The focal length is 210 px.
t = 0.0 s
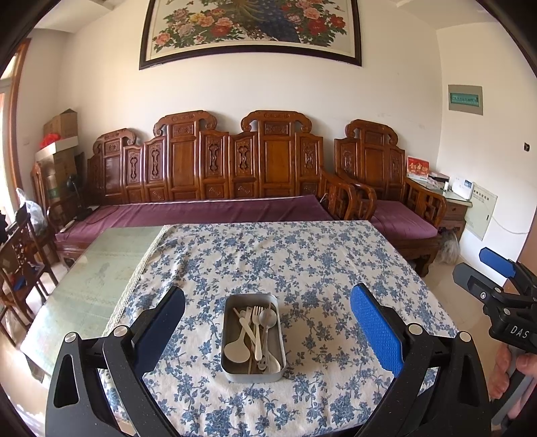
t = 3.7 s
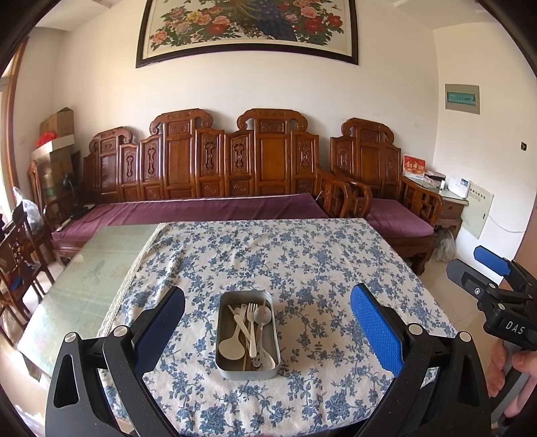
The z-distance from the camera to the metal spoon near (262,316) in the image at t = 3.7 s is 1.5 ft.
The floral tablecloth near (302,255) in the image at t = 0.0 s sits 2.3 ft from the camera.
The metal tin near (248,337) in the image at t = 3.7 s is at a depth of 1.3 ft.
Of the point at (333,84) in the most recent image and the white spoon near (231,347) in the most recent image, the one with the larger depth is the point at (333,84) in the most recent image.
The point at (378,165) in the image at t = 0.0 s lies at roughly 4.9 ft from the camera.
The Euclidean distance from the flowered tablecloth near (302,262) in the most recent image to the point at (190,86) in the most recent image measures 4.9 ft.
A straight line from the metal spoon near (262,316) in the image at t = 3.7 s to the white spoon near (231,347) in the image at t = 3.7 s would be 0.4 ft long.
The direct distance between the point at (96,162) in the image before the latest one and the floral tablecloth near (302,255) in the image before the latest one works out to 6.3 ft.
